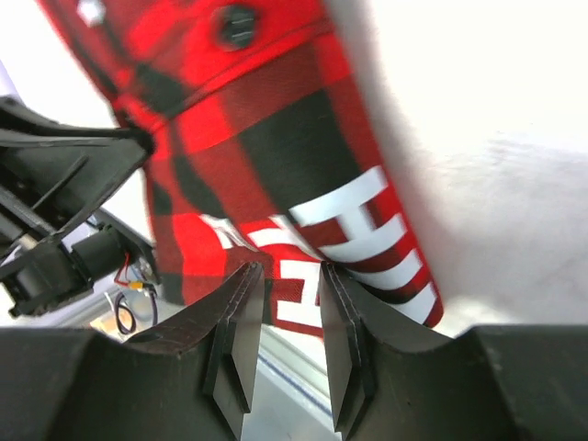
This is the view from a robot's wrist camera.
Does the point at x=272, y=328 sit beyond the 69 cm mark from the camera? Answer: no
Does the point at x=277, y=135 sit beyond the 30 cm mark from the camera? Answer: no
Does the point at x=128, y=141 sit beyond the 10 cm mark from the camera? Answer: yes
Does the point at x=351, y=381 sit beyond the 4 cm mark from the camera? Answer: yes
